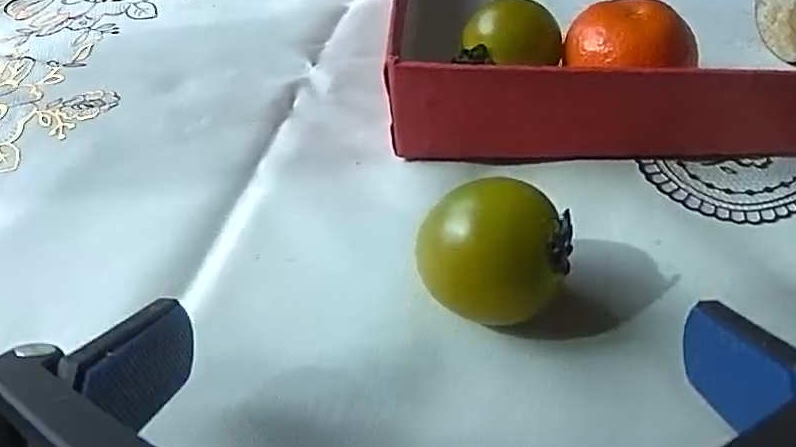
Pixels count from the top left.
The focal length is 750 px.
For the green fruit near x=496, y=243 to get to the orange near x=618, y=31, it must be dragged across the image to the right.
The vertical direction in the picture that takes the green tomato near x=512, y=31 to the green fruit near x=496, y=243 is down.
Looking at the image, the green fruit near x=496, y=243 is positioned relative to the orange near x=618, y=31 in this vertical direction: down.
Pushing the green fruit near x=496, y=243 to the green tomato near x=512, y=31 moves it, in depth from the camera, farther
